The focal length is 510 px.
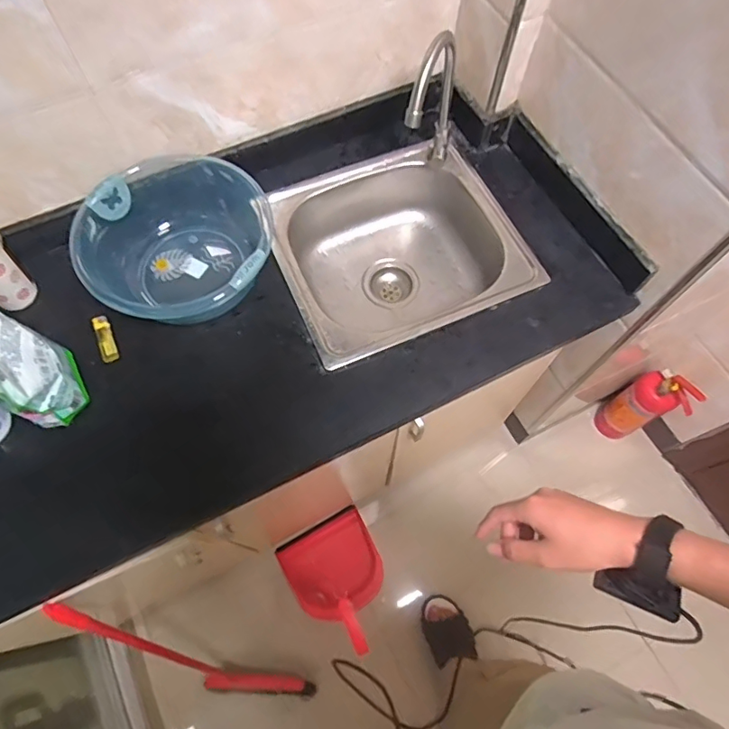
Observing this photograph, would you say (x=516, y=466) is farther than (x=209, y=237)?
Yes

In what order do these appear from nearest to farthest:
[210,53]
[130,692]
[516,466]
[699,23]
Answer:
1. [699,23]
2. [210,53]
3. [130,692]
4. [516,466]

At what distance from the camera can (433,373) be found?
0.796 metres

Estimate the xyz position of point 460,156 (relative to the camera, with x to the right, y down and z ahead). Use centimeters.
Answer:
(17.9, -38.7, 95.2)

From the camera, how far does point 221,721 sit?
127.4 centimetres

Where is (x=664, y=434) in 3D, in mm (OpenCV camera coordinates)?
(893, 208, 1522)

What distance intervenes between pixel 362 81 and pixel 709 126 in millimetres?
554

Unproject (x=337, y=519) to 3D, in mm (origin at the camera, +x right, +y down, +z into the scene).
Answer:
(-76, 439, 1452)

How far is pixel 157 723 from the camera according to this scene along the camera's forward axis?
1269 millimetres

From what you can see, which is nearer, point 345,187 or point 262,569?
point 345,187

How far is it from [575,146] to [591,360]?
42.5cm

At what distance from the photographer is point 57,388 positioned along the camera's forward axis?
27.38 inches

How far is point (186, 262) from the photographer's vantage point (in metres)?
0.858

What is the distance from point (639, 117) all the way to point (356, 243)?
53.0cm

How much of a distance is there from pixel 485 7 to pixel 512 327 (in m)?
0.507

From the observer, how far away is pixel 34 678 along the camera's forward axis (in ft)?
3.664

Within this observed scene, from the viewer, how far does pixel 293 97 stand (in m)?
0.873

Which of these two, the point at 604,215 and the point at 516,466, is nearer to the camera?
the point at 604,215

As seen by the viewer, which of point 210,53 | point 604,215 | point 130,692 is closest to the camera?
point 210,53

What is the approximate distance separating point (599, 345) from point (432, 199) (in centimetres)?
44.1

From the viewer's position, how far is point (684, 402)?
48.92 inches

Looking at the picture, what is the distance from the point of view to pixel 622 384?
1.497 meters

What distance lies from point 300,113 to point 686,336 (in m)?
1.052
